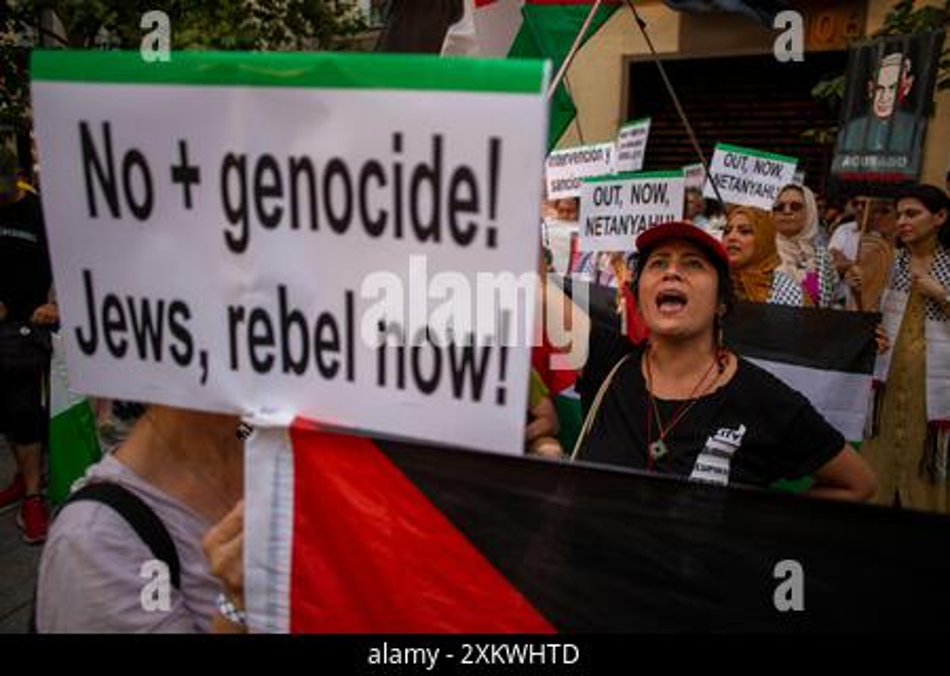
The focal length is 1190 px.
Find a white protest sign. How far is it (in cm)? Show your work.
Pixel: (298, 233)
Opposite edges: (45, 186), (535, 279)
Apparent span = √((535 - 45)² + (279 - 186)²) = 499 px
True span ≈ 41.0 cm
Distance = focal length · true span / apparent span = 1190 · 41.0 / 499 = 97.8 cm
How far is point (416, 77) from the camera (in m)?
0.929
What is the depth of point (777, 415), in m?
1.352
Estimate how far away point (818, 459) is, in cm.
134.5
